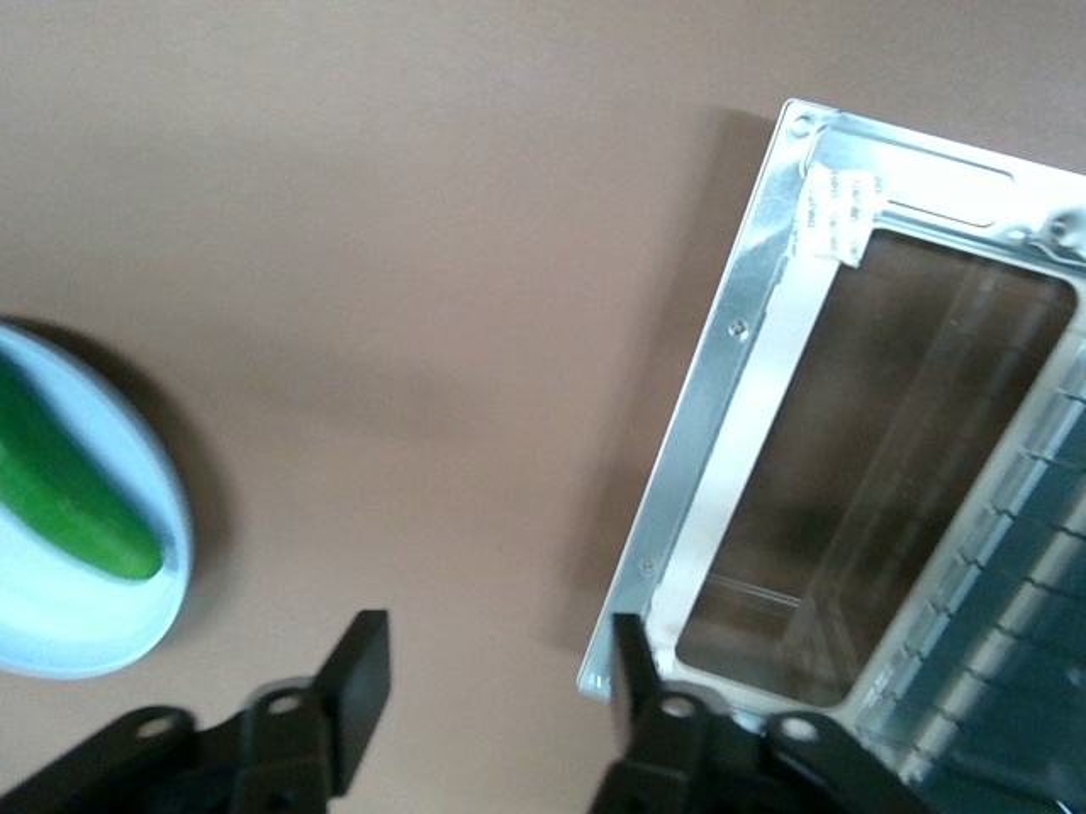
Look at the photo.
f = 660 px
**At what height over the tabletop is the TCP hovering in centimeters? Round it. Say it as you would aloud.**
Eighteen centimetres.

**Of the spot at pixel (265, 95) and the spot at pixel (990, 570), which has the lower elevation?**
The spot at pixel (265, 95).

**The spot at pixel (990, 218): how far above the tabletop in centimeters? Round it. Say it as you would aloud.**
Four centimetres.

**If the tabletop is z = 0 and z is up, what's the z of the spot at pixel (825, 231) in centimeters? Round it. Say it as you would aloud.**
Four centimetres.

